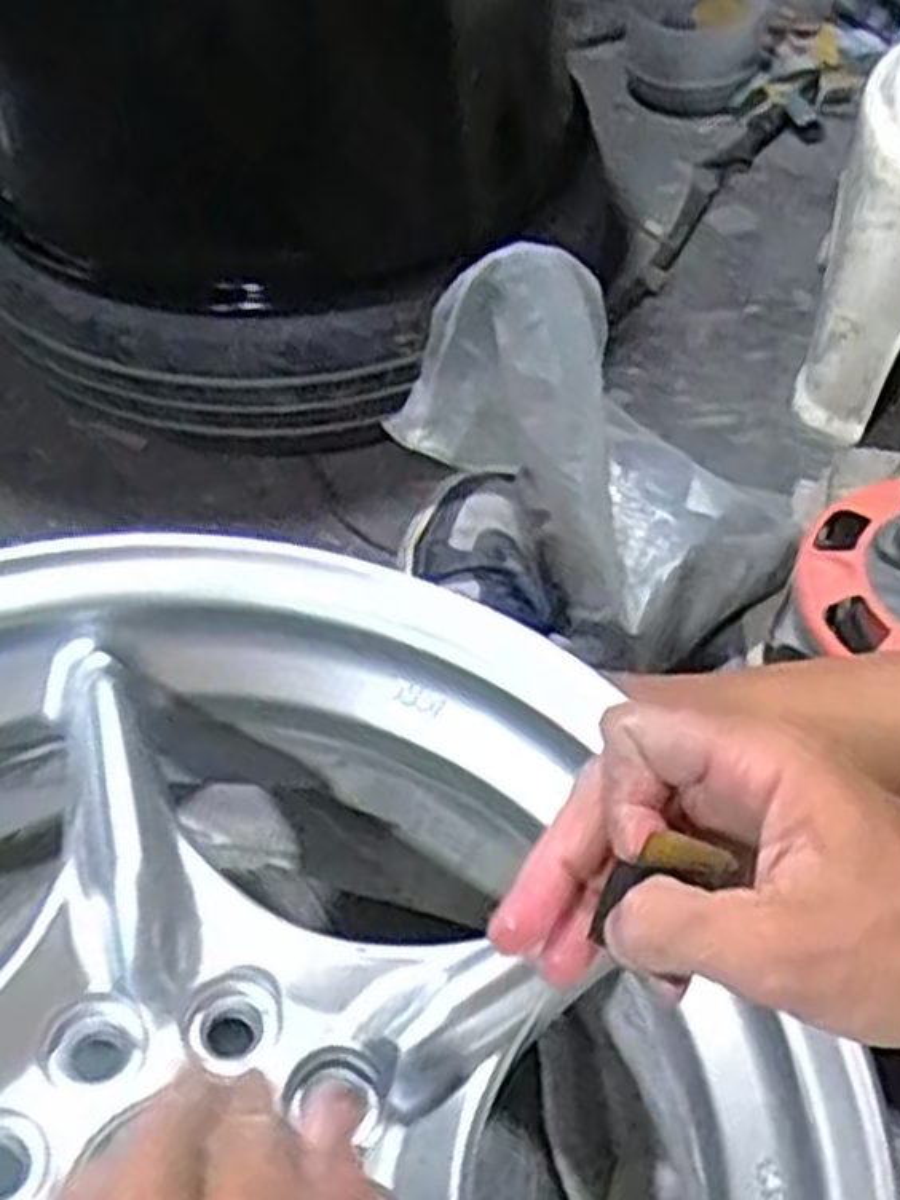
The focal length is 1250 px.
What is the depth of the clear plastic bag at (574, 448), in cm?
87.5
